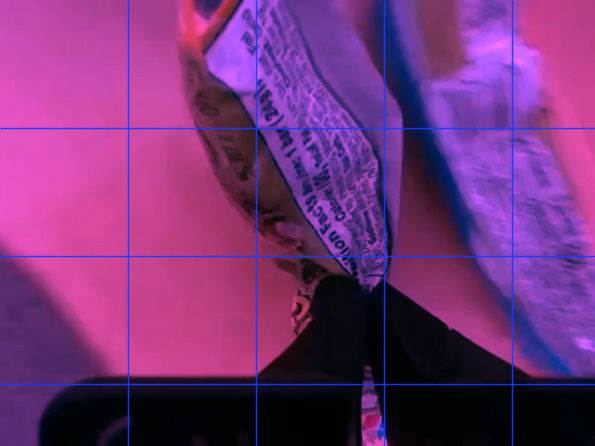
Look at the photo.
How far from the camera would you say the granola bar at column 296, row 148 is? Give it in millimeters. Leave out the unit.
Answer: 87
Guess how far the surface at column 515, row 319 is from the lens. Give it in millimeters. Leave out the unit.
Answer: 111
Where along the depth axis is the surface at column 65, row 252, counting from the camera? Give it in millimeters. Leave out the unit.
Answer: 111
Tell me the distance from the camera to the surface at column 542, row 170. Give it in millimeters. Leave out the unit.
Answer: 101
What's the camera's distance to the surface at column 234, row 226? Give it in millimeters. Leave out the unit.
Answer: 113
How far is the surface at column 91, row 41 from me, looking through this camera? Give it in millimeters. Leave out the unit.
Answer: 106
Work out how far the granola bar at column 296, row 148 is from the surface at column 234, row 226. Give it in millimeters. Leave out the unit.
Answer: 35
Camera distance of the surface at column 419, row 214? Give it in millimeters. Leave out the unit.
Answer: 114
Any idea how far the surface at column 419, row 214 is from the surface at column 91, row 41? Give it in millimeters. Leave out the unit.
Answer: 99
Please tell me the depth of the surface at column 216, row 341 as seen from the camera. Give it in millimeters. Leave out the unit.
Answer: 115
